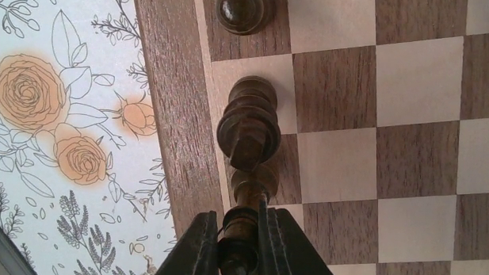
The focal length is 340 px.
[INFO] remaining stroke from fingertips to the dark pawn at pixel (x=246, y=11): 1 centimeter
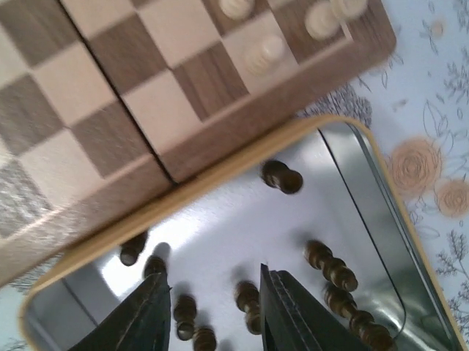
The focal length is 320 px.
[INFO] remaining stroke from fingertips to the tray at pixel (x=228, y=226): 9 centimeters
